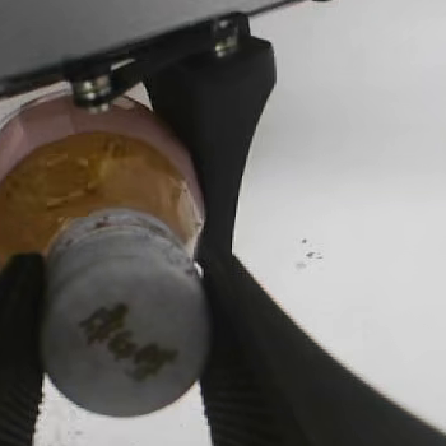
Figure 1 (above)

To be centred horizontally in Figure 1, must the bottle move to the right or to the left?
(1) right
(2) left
(1)
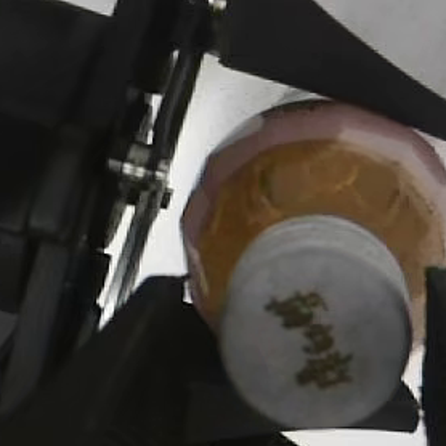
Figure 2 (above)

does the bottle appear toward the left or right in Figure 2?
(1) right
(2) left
(1)
